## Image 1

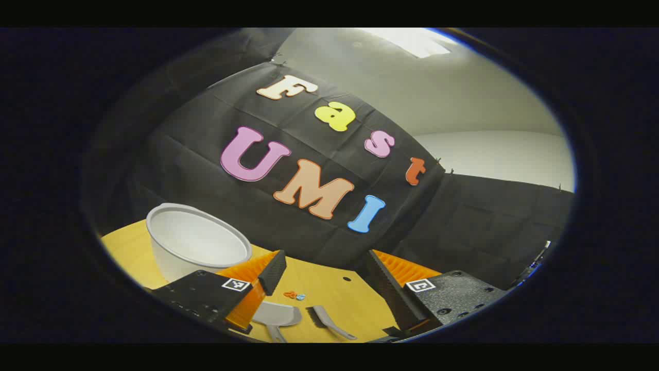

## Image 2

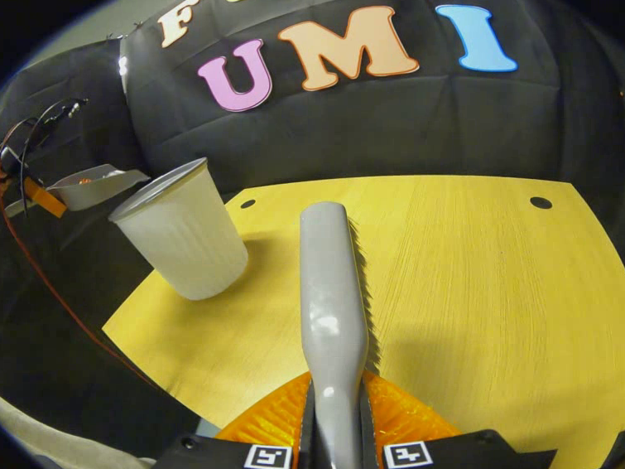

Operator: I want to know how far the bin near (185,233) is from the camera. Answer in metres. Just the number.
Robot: 0.412
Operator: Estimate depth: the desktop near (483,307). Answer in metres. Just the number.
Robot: 0.283
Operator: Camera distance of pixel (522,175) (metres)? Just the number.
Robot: 0.609
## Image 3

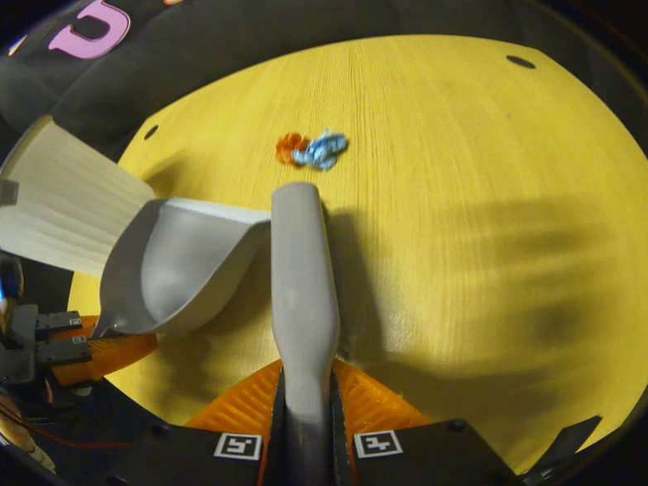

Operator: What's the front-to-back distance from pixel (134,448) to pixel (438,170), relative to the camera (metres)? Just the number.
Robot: 0.174
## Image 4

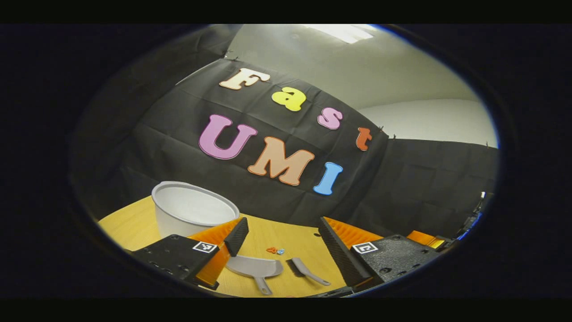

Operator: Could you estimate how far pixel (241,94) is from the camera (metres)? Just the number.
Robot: 0.691
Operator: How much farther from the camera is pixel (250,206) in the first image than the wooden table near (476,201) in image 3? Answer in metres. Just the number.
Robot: 0.476
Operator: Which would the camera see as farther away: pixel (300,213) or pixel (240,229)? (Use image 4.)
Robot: pixel (300,213)
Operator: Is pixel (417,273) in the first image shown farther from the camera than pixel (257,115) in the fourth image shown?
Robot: no
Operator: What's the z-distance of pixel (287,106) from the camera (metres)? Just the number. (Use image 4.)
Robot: 0.723
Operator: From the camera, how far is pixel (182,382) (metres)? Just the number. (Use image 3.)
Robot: 0.217
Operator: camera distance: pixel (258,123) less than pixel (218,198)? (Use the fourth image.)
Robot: no
